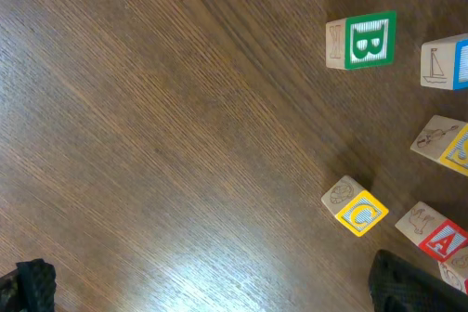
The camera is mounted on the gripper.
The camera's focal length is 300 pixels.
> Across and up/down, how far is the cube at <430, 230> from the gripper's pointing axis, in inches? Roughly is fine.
right: 7, down: 3
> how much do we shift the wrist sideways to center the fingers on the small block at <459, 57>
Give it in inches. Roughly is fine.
right: 6
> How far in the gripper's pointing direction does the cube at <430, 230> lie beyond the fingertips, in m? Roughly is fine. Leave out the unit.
0.11
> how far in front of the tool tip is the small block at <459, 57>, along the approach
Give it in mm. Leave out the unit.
125
